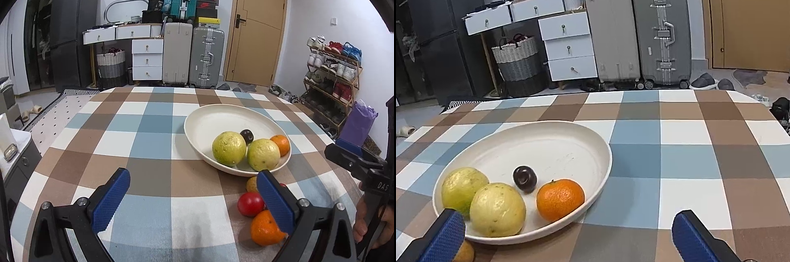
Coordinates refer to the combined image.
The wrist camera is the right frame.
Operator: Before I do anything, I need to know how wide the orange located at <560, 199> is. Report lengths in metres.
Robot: Approx. 0.040 metres
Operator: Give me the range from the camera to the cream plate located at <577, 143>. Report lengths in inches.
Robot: Approx. 12.0 inches
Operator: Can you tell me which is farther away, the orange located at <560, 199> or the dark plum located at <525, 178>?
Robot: The dark plum
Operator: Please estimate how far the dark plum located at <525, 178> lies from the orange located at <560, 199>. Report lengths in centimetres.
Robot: Approx. 6.8 centimetres
